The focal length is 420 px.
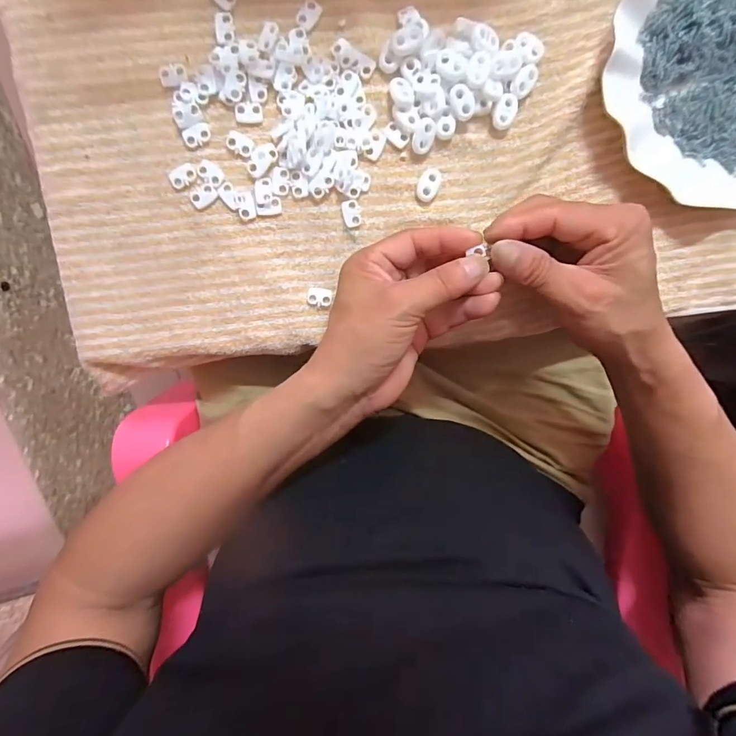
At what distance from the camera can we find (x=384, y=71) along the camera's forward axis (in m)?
0.28

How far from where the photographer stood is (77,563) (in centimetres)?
26.7

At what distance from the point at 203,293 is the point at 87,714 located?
10.86 inches

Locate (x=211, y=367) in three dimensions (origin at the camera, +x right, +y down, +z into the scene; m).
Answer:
(-0.144, -0.001, 0.383)

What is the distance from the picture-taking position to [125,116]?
11.27 inches

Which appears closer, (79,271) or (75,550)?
(75,550)

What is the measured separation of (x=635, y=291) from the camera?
23.8cm

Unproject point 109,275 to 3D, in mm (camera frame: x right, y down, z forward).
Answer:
(-189, -68, 305)

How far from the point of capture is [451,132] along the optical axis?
292 mm

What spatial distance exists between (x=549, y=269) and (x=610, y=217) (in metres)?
0.04

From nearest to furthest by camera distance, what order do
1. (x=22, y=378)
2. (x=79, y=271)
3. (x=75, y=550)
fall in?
(x=75, y=550) < (x=79, y=271) < (x=22, y=378)

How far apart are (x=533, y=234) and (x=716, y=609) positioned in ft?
0.99

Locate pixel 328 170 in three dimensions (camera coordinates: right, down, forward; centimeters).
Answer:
(-2.8, -14.0, 29.4)

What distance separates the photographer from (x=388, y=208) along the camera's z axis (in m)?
0.31

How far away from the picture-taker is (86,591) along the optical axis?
0.867ft

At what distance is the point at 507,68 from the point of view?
0.28 metres

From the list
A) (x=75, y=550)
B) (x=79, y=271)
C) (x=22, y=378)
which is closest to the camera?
(x=75, y=550)

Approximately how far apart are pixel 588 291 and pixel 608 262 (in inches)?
0.82

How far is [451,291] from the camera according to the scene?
0.25 m

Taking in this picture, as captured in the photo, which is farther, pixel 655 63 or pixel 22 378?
pixel 22 378

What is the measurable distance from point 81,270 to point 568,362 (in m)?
0.41

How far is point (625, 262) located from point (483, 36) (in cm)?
17.6

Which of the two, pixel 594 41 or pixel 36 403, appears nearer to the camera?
pixel 594 41
